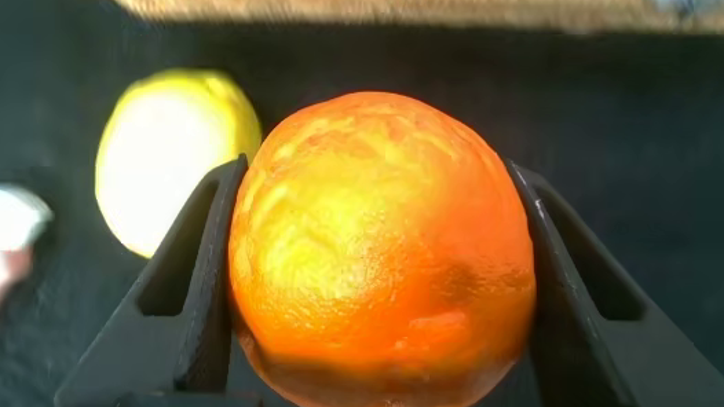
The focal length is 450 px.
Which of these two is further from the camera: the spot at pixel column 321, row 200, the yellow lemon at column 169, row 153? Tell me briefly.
The yellow lemon at column 169, row 153, I'd say.
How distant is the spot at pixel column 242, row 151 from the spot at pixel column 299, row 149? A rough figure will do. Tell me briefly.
Around 8 centimetres, point to point.
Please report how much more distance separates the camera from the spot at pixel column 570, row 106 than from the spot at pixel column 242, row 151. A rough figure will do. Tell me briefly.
Approximately 4 centimetres.
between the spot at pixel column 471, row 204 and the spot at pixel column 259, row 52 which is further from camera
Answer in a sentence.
The spot at pixel column 259, row 52 is the farther one.
